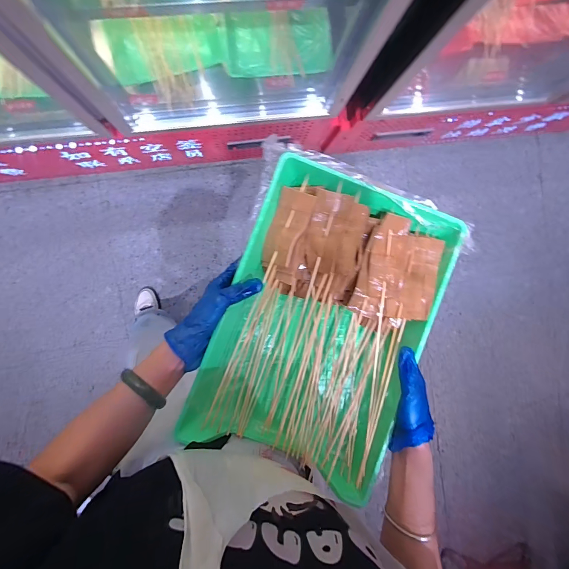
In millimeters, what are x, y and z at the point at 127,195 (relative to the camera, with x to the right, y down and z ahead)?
(-589, -333, 1268)

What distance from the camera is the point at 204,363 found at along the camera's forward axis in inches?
16.77

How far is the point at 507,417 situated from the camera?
4.746 feet

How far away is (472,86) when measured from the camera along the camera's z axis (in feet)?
3.247

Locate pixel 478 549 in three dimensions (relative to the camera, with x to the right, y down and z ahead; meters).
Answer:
(0.801, 1.093, 1.390)

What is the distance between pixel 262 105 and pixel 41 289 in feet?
3.375

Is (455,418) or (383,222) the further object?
(455,418)

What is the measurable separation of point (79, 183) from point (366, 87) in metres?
1.057

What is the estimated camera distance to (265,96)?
901 millimetres

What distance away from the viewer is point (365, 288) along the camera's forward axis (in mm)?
442

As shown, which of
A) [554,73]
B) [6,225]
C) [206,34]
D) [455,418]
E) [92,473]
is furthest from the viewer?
[455,418]

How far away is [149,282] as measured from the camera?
1291mm

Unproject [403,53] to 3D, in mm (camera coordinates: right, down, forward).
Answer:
(250, -484, 709)

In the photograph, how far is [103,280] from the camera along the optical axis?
1.266 m

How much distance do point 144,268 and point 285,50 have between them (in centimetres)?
87.5

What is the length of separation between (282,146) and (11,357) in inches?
54.37

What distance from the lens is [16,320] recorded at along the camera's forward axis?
1238mm

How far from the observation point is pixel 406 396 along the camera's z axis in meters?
0.411

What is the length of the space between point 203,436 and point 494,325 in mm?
1378

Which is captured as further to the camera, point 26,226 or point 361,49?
point 26,226

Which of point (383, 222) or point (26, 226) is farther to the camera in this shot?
point (26, 226)

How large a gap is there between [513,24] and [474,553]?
186.8 centimetres

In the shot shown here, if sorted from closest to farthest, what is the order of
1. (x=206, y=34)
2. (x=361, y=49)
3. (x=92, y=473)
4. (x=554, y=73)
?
(x=92, y=473) → (x=361, y=49) → (x=206, y=34) → (x=554, y=73)
